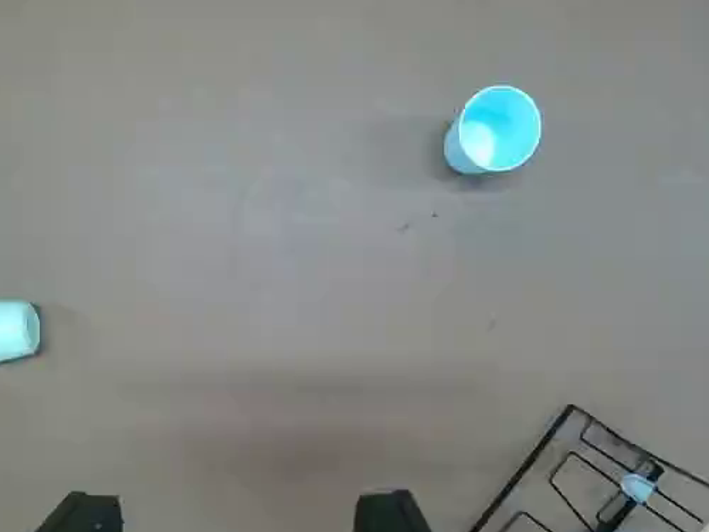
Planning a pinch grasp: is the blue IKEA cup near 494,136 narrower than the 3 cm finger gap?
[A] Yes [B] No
B

